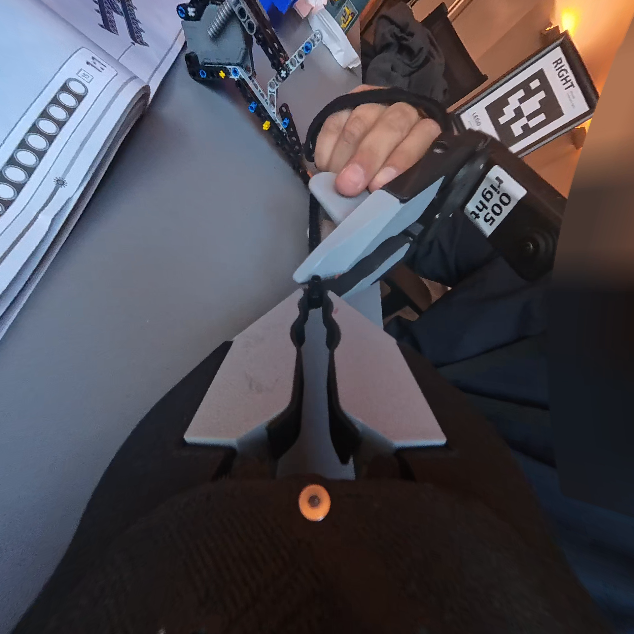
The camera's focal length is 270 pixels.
* **the open instruction booklet near <51, 113> distance from the surface at <520, 137> (mm):** 1132
* **camera range to the grey table near <154, 223> (mm):** 148
* **the open instruction booklet near <51, 113> or the surface at <164, 113> farther away:** surface at <164, 113>
* **less depth (the surface at <448, 424> vs the surface at <573, 12>):** surface at <448, 424>
* **measured depth of the surface at <622, 614> (mm):** 172
* **the surface at <75, 180> depth (mm):** 114
* **camera depth of the surface at <520, 137> (mm):** 824
* **distance camera to the surface at <84, 17> (mm):** 161
